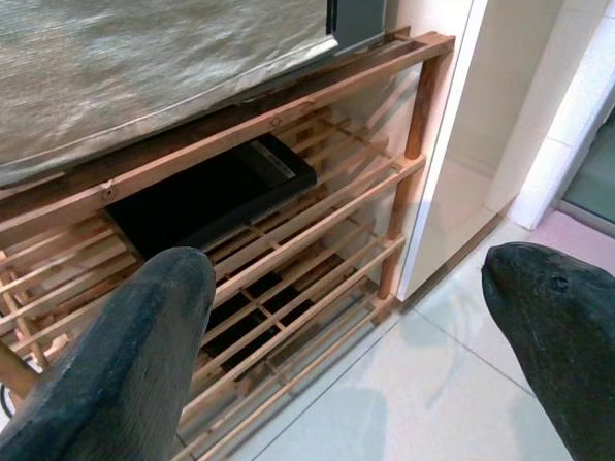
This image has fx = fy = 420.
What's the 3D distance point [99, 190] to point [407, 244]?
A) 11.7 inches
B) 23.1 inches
B)

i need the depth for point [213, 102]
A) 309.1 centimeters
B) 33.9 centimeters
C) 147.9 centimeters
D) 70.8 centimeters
B)

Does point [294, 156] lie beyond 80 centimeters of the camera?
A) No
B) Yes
A)

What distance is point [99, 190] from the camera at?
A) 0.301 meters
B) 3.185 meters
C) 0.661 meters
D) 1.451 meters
A)

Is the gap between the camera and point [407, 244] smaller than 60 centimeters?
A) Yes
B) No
B)

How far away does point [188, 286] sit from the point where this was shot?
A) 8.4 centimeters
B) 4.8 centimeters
A)

